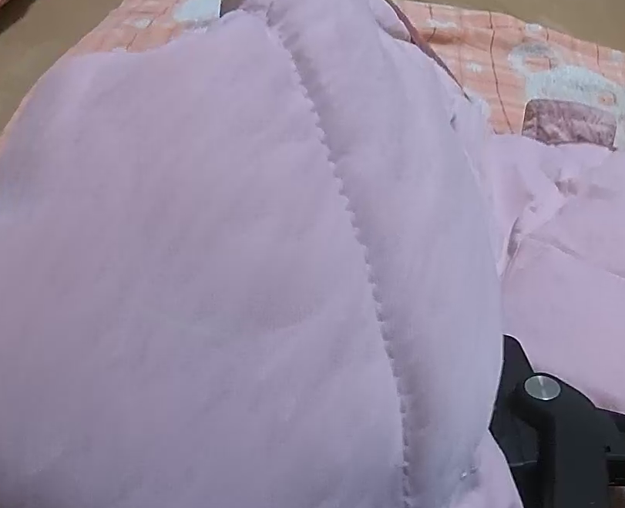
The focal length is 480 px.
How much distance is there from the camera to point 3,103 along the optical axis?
37.6 cm

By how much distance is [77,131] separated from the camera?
0.205 ft

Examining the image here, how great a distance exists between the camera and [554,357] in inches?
4.68

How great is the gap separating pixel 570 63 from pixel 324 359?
0.606 metres

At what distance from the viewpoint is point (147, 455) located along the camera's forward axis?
0.048m

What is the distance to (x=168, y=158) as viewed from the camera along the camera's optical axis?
0.202ft

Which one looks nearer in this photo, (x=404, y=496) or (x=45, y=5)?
(x=404, y=496)

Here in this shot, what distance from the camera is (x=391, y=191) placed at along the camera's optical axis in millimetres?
64

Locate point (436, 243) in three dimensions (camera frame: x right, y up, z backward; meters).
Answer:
(0.017, 0.001, -0.064)

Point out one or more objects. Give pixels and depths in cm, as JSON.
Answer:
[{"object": "orange checked blanket", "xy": [581, 57], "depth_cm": 51.5}]

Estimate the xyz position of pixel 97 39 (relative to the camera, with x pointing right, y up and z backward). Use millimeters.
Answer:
(-246, 226, -449)

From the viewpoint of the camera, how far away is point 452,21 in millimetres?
540

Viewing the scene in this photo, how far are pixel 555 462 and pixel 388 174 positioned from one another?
0.049 m

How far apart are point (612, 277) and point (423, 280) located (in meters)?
0.111

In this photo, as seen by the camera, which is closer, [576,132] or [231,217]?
[231,217]

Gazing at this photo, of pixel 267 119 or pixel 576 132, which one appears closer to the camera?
pixel 267 119

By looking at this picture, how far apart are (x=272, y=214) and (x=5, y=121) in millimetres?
425

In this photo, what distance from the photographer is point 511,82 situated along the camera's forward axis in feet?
1.519
